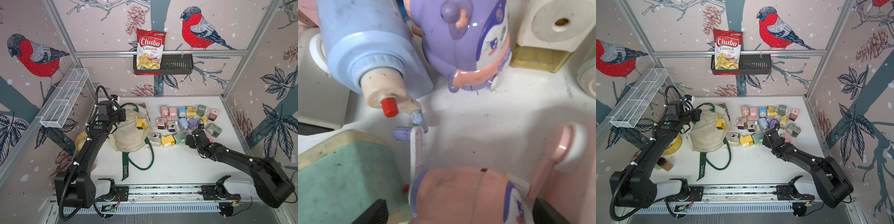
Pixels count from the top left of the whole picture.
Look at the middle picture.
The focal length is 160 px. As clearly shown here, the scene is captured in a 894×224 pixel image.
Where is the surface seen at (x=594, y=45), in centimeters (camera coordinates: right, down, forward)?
(12.2, -5.1, 12.4)

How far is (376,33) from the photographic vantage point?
97mm

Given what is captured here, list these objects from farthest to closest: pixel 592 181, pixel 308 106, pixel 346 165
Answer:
pixel 308 106 → pixel 346 165 → pixel 592 181

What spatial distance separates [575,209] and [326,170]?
0.489 ft

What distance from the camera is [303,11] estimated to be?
185 millimetres

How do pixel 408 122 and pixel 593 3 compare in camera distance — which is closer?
pixel 593 3

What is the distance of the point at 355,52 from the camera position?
97mm

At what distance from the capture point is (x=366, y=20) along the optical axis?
0.321 ft

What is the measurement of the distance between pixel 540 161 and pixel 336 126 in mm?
187

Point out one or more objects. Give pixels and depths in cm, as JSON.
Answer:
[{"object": "pink-and-purple sharpener", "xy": [456, 197], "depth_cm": 8.8}, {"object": "green sharpener", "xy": [317, 192], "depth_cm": 10.6}]

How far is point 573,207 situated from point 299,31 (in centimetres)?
29.8

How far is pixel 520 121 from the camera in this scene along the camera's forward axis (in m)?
0.15

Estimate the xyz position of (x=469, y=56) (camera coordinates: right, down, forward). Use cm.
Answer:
(1.6, -3.6, 11.2)

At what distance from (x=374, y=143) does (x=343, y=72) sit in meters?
0.05

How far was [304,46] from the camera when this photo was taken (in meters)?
0.14

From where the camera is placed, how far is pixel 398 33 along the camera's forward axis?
10.5cm

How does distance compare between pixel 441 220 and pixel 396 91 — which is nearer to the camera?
pixel 441 220

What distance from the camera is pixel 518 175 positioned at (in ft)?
0.45
